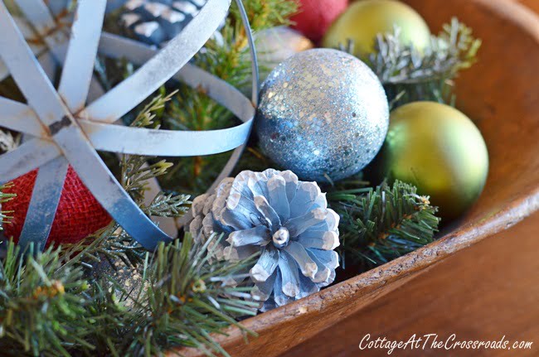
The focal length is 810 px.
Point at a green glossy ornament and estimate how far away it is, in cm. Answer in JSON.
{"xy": [436, 155], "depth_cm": 43.6}
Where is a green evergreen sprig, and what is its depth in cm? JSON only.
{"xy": [383, 222], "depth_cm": 41.3}
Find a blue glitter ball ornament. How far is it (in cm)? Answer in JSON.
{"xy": [322, 115], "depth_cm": 40.1}
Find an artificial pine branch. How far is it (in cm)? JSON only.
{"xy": [423, 64], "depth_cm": 49.8}
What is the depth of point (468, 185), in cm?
44.4
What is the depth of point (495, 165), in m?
0.499
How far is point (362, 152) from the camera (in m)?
0.414
